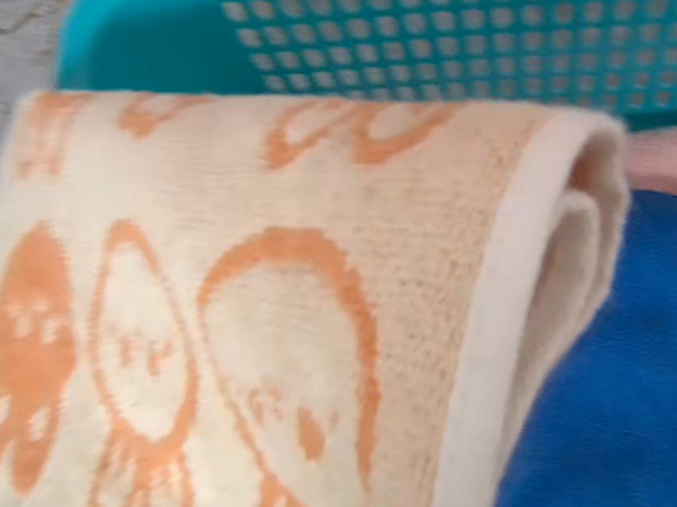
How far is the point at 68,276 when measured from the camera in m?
0.170

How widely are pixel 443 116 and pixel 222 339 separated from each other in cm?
5.9

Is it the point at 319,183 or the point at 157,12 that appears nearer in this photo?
the point at 319,183

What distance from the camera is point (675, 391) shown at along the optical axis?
0.755 ft

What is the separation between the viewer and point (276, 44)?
258 millimetres

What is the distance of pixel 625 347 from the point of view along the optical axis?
0.779 feet

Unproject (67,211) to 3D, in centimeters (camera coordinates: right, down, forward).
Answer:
(-6.1, -0.9, 16.9)

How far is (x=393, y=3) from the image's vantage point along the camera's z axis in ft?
0.759

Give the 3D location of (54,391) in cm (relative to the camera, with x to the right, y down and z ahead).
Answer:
(-6.7, 3.1, 17.7)

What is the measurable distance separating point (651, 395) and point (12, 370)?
0.200 m

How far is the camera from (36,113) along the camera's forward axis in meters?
0.176

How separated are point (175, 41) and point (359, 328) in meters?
0.188

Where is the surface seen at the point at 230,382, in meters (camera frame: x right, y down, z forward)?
(-0.019, 0.022, 0.130)

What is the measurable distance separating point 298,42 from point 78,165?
0.115 metres

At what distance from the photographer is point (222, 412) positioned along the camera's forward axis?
0.438 feet

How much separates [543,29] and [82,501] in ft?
0.640

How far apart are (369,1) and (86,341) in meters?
0.137

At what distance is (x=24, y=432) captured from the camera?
0.183 meters

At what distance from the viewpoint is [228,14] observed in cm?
24.7
